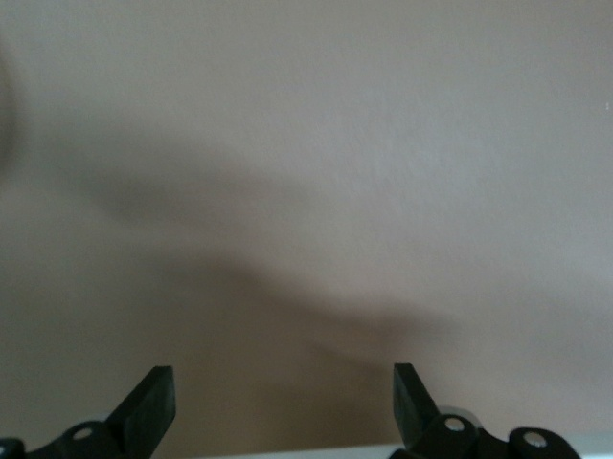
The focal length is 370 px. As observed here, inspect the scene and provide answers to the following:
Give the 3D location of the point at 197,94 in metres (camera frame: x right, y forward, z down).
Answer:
(-0.068, 0.225, -0.085)

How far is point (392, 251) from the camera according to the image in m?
0.26

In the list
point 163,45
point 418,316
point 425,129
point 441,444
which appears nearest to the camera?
point 441,444

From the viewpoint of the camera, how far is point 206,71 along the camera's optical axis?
223mm

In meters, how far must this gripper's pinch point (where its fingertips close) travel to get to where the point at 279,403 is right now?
0.13

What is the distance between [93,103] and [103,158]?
3.2 centimetres

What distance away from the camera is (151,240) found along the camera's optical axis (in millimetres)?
241

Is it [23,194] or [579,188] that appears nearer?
[23,194]

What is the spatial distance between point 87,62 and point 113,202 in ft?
0.27

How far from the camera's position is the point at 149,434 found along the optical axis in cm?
12.7

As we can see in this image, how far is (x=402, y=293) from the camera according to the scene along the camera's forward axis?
264mm

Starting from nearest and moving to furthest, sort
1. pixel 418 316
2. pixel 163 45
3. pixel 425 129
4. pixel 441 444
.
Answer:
pixel 441 444 → pixel 163 45 → pixel 425 129 → pixel 418 316

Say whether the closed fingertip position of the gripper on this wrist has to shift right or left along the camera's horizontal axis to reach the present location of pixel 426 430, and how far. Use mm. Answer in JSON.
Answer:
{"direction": "right", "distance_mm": 44}

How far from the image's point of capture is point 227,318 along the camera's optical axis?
0.842 ft

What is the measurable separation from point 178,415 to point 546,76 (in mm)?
345

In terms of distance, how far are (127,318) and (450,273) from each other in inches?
8.90

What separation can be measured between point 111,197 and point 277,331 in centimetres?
14.1

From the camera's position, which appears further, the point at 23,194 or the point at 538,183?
the point at 538,183

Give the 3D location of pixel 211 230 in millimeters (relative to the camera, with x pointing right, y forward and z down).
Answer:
(-64, 243, -2)

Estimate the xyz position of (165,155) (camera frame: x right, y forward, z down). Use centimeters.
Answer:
(-9.0, 23.1, -4.9)

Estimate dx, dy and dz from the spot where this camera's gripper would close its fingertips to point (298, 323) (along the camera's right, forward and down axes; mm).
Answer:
(2, 97, 1)

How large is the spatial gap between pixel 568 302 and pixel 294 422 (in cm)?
22.5

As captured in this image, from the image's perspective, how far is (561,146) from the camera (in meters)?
0.25

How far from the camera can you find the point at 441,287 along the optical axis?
26.5 cm

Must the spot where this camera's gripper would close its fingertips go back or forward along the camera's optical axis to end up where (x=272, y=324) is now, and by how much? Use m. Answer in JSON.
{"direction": "forward", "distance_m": 0.096}

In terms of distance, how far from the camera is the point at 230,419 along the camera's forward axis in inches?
10.76

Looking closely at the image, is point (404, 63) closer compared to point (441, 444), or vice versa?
point (441, 444)
